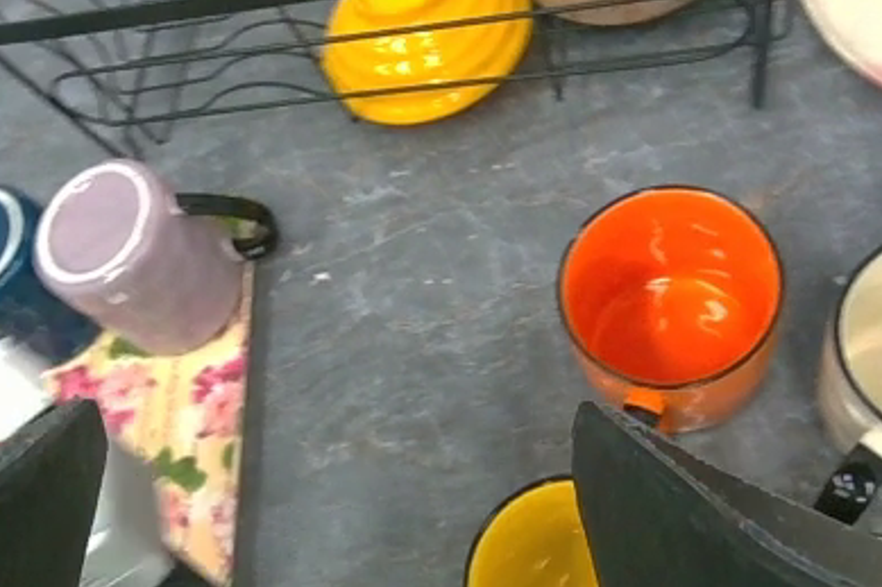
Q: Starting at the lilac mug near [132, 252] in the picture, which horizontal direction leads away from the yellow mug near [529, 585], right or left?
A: left
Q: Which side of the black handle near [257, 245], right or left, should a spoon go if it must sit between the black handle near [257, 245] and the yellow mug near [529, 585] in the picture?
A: right
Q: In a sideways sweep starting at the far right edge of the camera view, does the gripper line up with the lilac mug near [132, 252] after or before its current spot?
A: after
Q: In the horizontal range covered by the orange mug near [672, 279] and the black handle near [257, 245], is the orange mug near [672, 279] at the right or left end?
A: right
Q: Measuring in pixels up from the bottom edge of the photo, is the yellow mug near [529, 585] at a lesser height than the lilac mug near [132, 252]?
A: yes
